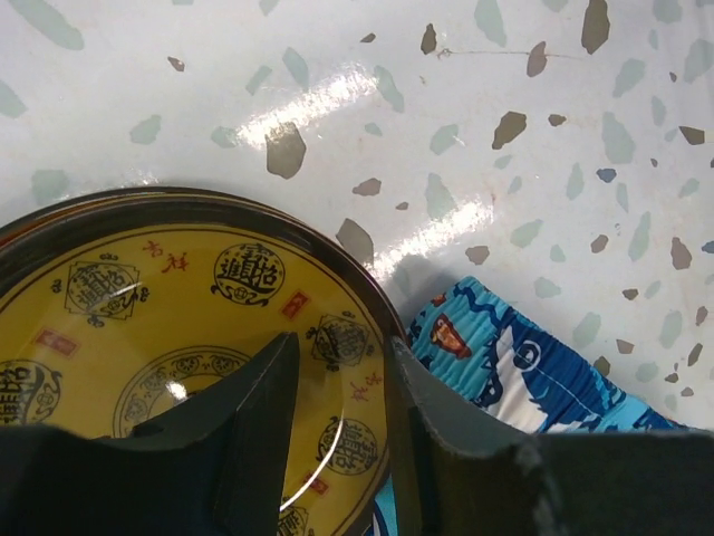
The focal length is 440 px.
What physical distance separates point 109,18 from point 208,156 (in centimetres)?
4.7

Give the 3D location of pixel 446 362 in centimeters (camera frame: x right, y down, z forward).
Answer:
(2.8, 3.1, 14.9)

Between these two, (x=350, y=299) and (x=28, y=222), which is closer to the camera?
(x=28, y=222)

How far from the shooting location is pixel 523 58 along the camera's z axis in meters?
0.172

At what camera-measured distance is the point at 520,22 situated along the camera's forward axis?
16.9 cm

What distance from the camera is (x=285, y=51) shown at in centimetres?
14.5

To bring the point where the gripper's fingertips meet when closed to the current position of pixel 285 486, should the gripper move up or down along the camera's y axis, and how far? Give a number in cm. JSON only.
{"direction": "down", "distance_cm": 5.8}

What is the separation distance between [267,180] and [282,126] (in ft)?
0.063

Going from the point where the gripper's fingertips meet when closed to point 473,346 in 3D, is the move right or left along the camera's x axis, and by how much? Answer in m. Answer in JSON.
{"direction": "right", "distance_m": 0.044}

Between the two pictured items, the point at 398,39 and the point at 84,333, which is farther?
the point at 398,39

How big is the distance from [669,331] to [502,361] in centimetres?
15.4

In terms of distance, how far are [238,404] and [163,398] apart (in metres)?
0.075

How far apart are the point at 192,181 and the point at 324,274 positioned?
0.054 m

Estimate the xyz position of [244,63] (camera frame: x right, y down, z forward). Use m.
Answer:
(-0.039, -0.068, 0.142)

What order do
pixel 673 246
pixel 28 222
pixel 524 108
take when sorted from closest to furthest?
1. pixel 28 222
2. pixel 524 108
3. pixel 673 246

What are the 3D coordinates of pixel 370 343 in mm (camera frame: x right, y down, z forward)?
(2, 26, 158)

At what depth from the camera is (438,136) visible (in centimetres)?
16.8

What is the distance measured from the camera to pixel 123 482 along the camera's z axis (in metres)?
0.044

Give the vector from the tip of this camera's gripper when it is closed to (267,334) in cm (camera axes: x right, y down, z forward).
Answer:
(-2.5, -0.3, 0.2)

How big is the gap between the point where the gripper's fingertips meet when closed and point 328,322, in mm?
10

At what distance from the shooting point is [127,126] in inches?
5.33

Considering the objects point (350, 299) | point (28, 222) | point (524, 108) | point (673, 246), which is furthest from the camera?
point (673, 246)

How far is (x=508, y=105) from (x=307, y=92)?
82 millimetres

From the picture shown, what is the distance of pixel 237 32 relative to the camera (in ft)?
0.457

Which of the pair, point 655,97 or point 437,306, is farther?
point 655,97

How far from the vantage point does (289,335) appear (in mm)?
141

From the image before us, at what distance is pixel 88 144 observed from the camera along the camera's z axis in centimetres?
13.3
